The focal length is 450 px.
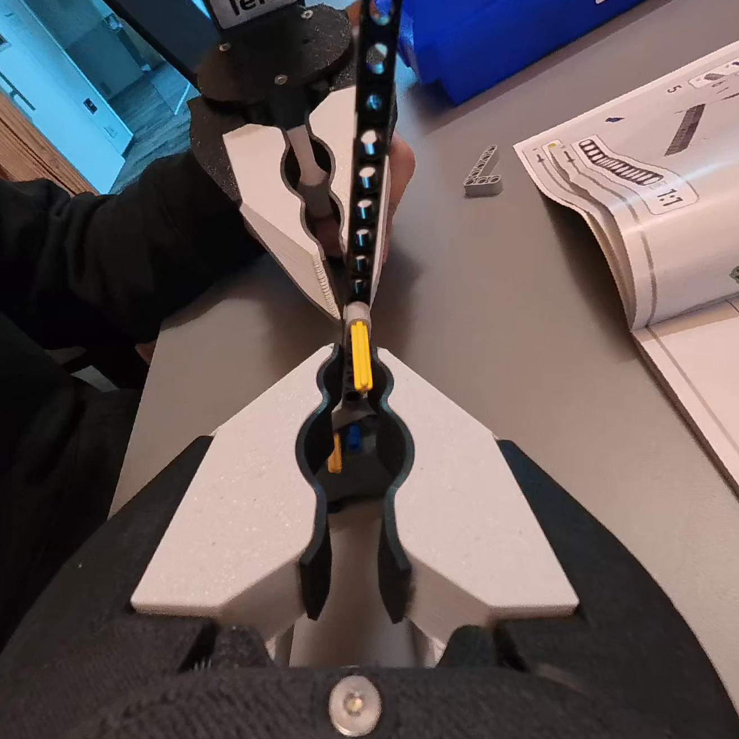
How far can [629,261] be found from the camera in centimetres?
15.9

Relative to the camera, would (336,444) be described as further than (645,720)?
Yes

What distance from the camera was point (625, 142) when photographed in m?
0.248

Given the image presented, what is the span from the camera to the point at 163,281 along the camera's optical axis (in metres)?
0.344

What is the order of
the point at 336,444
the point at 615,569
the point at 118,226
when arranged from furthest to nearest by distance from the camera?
the point at 118,226 → the point at 336,444 → the point at 615,569

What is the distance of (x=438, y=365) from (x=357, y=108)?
126 mm

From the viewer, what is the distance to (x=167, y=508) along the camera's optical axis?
2.98 inches

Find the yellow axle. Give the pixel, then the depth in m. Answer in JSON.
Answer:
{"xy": [361, 357], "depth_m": 0.123}

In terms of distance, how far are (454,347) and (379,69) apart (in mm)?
135

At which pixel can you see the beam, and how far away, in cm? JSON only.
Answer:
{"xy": [373, 114], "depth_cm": 10.8}

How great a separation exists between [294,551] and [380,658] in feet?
0.337

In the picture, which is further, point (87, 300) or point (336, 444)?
point (87, 300)

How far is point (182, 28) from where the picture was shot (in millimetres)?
1132

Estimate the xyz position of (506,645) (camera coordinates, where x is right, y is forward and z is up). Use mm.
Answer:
(18, 59, -37)

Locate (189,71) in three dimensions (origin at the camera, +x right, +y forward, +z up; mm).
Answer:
(-409, 1046, 667)

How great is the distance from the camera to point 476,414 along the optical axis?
18.8cm

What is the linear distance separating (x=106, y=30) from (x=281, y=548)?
596.2 centimetres

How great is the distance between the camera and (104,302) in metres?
0.352

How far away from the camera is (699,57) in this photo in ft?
0.904
